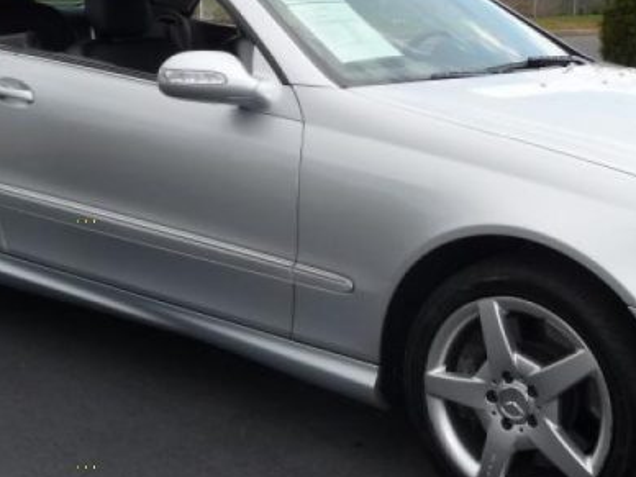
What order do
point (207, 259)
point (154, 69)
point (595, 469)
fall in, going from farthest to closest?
point (154, 69)
point (207, 259)
point (595, 469)

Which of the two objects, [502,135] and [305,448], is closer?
[502,135]

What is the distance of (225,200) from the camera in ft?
10.7

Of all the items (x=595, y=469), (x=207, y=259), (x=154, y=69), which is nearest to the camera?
(x=595, y=469)

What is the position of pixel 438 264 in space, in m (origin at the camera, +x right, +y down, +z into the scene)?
(0.32, 0.07, 2.91)

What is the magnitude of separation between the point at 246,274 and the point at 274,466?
55 centimetres

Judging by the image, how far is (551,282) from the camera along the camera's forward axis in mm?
2649

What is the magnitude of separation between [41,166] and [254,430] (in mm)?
1138

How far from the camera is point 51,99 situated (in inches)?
147

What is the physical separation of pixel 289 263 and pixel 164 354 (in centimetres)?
115

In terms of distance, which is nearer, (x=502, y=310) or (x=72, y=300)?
(x=502, y=310)

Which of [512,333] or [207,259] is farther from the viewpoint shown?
[207,259]

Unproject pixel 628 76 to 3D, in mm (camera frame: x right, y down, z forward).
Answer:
(1102, -573, 3835)

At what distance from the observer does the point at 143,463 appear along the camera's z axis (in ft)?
10.8

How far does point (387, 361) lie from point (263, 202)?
0.57 meters

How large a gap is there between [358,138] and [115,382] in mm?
1399

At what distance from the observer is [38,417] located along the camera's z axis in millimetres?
3603

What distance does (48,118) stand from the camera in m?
3.74

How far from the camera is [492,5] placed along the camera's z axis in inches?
168

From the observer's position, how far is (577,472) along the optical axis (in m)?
2.69

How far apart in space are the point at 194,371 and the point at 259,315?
772mm

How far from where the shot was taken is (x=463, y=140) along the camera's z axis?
2845mm

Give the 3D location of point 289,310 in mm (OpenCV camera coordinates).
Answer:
(-79, 203, 3198)
